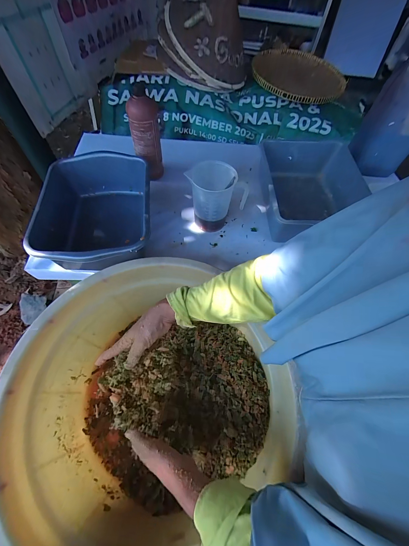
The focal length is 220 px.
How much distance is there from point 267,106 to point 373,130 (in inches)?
20.41

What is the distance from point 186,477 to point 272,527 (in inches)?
4.71

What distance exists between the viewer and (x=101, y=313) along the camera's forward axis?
558 millimetres

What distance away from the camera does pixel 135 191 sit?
699 millimetres

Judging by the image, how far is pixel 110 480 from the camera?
1.621ft

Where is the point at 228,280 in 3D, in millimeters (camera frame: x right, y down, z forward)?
(41, 12, 372)

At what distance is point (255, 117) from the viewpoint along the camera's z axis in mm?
1026

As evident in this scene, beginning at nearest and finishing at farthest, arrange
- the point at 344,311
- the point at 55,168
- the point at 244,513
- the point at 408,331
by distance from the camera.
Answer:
the point at 408,331
the point at 344,311
the point at 244,513
the point at 55,168

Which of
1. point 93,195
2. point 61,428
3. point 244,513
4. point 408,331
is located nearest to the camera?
point 408,331

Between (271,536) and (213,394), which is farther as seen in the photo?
(213,394)

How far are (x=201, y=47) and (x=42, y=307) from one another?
1.459 metres

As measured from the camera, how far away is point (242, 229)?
656 mm

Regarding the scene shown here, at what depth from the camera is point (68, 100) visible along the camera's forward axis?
42.12 inches

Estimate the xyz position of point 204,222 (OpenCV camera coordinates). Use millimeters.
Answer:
(0, -141, 620)

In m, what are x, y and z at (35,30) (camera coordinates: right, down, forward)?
(-0.667, -0.954, 0.869)

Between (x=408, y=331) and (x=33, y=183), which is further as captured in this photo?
(x=33, y=183)

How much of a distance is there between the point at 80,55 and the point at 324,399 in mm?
1715

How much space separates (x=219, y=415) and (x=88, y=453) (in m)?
0.327

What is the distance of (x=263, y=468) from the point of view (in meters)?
0.399

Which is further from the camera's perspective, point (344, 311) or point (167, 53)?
point (167, 53)

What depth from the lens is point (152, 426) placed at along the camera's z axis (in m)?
0.407

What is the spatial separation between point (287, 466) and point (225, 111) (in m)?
1.228

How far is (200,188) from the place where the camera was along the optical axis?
1.691ft
